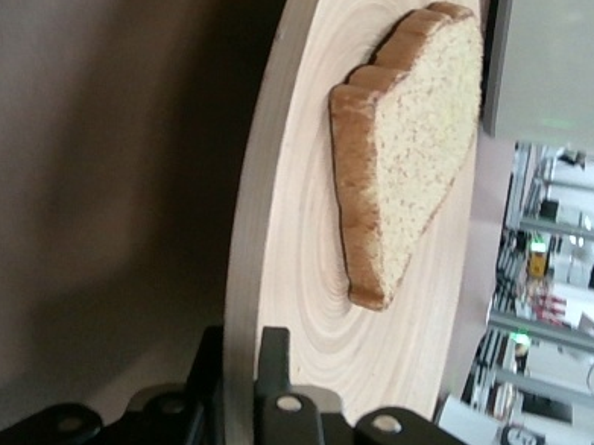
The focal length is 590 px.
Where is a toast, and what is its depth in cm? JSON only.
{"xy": [404, 146], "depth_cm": 23.8}
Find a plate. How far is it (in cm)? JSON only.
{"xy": [290, 231], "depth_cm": 19.4}
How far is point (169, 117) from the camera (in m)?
0.171
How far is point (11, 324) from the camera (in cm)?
13.2
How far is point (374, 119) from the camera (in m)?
0.206
